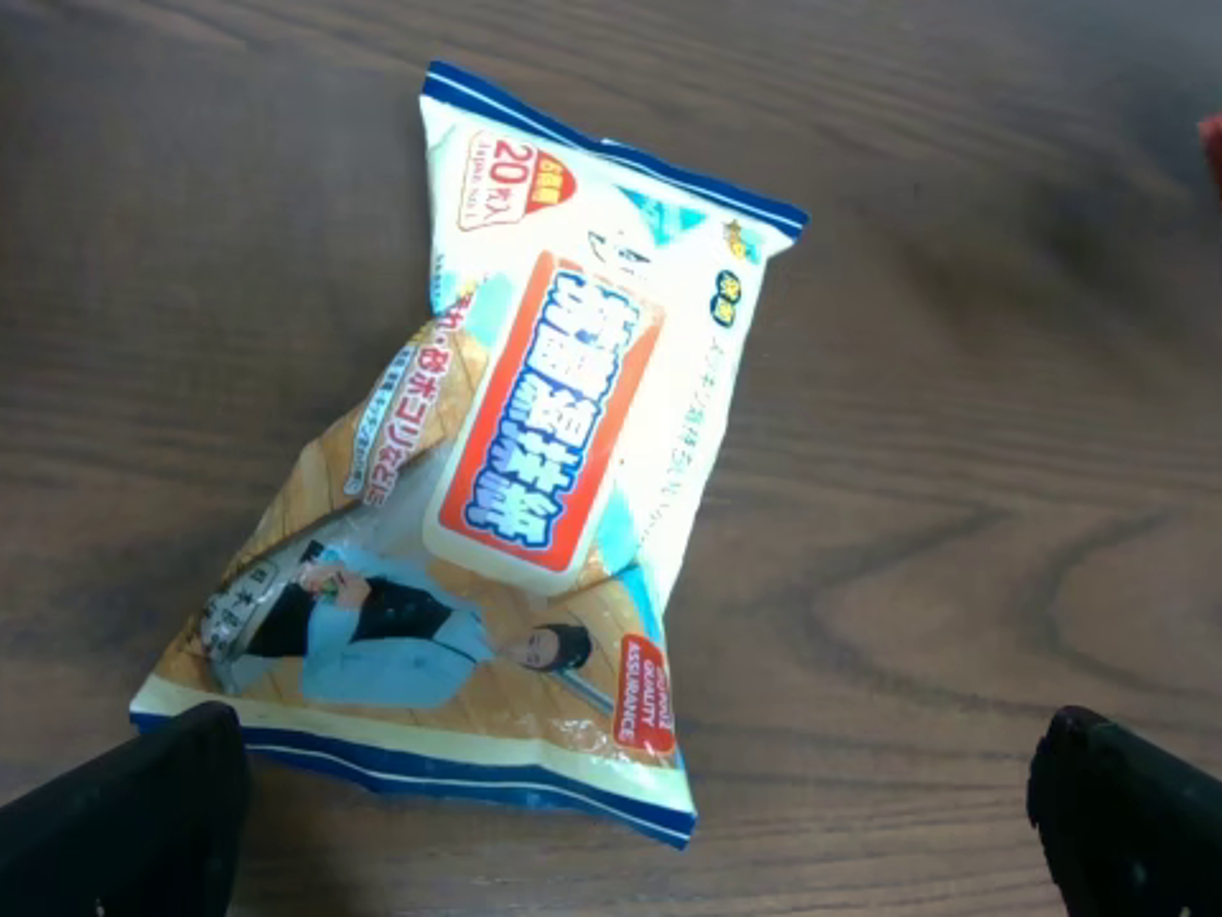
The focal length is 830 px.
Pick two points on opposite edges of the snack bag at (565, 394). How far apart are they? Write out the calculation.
Physical size: about 20.5 cm
Edges: (401, 791), (662, 163)
Size in the image = sqrt((662 - 401)^2 + (791 - 163)^2) = 680 px
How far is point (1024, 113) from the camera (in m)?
0.435
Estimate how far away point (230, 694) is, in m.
0.192
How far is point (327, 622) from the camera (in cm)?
20.0
